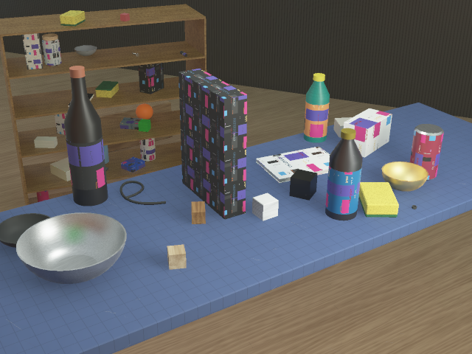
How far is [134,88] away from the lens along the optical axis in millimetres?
2898

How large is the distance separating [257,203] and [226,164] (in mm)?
117

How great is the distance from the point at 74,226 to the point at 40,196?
5.856ft

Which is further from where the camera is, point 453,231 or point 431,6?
point 431,6

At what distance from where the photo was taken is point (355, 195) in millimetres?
1338

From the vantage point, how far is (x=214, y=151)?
1325 mm

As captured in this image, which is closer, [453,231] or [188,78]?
[188,78]

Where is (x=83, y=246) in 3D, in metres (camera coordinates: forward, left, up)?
(1.243, 0.295, -0.135)

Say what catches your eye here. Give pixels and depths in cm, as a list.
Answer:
- bowl (71, 247): 124.1 cm

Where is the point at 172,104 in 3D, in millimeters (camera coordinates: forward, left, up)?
(4184, 411, 473)

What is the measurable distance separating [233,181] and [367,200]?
292mm

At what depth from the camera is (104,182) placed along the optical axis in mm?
1409

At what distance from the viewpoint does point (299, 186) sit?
143.2 centimetres

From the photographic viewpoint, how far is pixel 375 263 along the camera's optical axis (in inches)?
101.57

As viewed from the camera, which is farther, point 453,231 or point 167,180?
point 453,231

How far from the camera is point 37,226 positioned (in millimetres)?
1214

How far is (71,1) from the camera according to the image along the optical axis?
4.788 meters

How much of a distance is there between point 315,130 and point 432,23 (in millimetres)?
2490
